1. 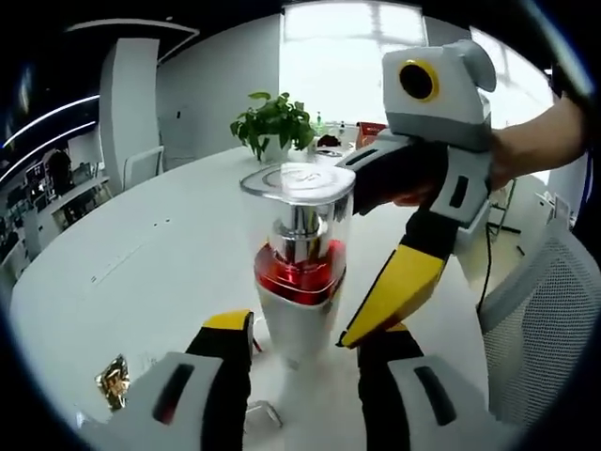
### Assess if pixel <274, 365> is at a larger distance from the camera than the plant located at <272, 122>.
No.

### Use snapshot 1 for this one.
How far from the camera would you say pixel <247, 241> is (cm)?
32.4

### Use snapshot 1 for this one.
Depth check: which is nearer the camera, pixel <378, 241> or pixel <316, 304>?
pixel <316, 304>

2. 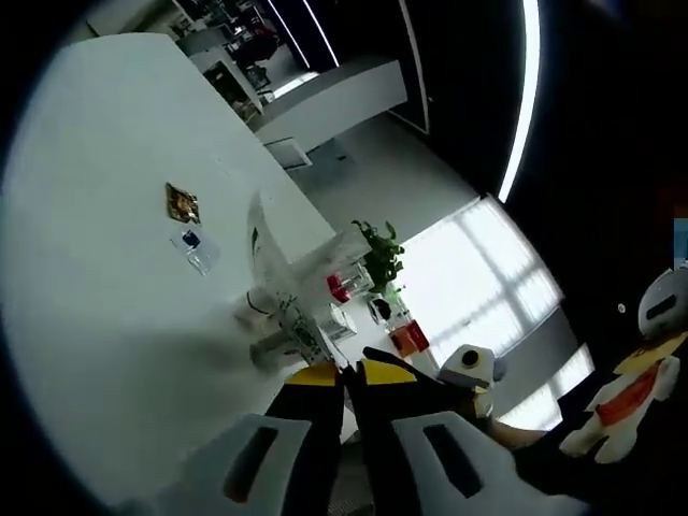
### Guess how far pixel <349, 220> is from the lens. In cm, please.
303.2

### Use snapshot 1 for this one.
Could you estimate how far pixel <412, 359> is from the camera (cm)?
5.6

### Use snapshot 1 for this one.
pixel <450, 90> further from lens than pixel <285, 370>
No.

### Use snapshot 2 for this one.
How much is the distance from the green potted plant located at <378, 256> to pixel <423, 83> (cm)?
274.5

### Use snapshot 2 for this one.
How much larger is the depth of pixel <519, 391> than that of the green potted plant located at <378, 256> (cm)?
58.9

